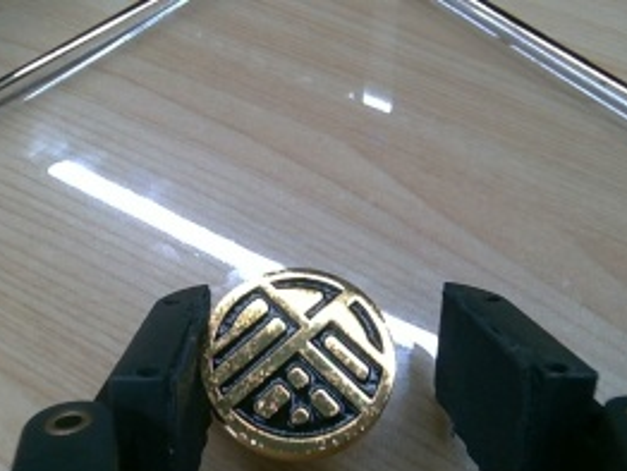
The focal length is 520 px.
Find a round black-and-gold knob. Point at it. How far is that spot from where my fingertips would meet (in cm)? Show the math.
Where the fingertips would meet: at (322, 326), depth: about 11.2 cm
Round black-and-gold knob: at (297, 364), depth: about 8.6 cm
Forward = object depth - fingertip depth = 8.6 - 11.2 = -2.6 cm
Right of the fingertips: about -0.6 cm
Down from the fingertips: about 0.4 cm
Straight-line distance = sqrt(forward^2 + right^2 + down^2) = sqrt((-2.6)^2 + (-0.6)^2 + 0.4^2) = 2.7 cm
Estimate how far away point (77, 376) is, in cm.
11.6
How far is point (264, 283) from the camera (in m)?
0.092
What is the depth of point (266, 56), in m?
0.160
